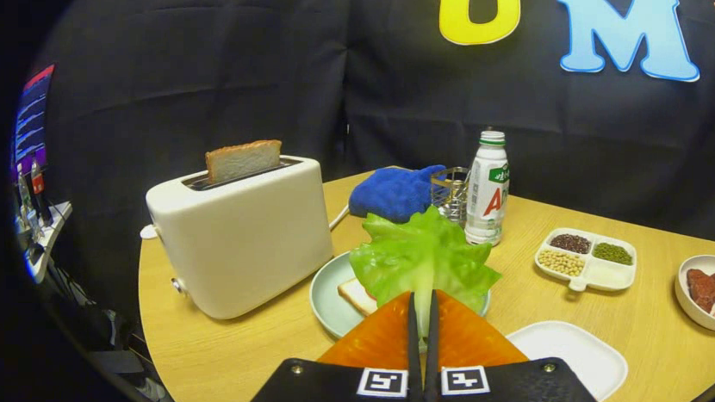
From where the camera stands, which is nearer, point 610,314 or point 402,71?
point 610,314

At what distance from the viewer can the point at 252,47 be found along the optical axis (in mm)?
871

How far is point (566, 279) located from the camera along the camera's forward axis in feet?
0.97

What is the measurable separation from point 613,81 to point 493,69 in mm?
345

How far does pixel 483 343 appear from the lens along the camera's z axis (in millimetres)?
86

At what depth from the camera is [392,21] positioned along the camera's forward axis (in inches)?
33.96

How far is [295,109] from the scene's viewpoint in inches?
42.73

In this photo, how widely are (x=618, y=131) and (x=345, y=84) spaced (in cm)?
107.3

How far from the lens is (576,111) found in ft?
1.62

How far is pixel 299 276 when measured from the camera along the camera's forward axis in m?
0.37

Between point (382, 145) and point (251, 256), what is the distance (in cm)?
86.6

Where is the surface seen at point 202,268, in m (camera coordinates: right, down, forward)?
(-0.171, 0.083, 0.263)

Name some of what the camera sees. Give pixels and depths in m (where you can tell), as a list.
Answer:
- leafy greens (422, 254)
- blue cloth (394, 192): 0.566 m
- white toaster (241, 245): 0.295 m
- white bottle (489, 188): 0.394 m
- round wooden table (659, 370)
- white tray (573, 353): 0.182 m

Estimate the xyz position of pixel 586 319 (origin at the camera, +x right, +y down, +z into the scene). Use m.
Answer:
(0.256, 0.174, 0.224)

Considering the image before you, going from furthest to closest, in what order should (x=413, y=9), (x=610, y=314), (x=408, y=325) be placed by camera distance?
1. (x=413, y=9)
2. (x=610, y=314)
3. (x=408, y=325)

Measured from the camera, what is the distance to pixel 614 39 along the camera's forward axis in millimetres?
336

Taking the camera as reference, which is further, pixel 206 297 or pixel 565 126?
pixel 565 126

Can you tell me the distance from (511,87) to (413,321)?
0.75m
